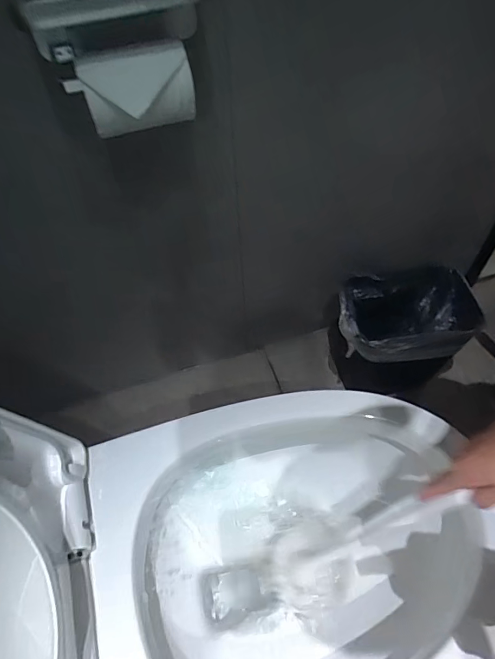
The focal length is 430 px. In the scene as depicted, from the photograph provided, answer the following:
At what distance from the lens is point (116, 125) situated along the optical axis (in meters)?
0.436

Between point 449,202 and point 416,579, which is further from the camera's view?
point 449,202

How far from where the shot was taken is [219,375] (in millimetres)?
1031

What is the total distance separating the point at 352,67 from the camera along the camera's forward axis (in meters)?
0.506

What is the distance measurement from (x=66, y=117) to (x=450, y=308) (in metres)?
0.743

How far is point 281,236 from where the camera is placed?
2.617 ft

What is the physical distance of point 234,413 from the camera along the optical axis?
1.792ft

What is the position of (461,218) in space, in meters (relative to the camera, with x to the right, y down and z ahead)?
(0.443, -0.230, 0.883)

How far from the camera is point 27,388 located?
0.925m

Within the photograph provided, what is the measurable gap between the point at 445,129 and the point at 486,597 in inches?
25.37

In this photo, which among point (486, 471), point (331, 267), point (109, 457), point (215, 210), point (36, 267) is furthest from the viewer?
point (331, 267)

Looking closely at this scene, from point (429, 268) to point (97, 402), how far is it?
0.766 meters

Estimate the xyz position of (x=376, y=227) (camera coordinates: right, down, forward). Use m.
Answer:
(0.255, -0.202, 0.845)

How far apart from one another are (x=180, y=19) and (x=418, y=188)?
524mm

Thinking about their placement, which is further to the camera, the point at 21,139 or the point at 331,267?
the point at 331,267

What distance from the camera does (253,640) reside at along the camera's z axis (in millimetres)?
552

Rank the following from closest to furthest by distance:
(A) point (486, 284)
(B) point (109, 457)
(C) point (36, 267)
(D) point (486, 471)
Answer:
(D) point (486, 471)
(B) point (109, 457)
(C) point (36, 267)
(A) point (486, 284)

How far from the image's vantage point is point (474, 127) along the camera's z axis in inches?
27.37

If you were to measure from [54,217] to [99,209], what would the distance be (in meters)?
0.080

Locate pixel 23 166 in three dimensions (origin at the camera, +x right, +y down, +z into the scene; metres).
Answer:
(-0.316, -0.230, 0.601)

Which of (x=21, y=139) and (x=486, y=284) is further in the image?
(x=486, y=284)

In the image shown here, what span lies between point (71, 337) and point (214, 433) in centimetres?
50.7

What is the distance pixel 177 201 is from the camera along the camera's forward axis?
26.09 inches
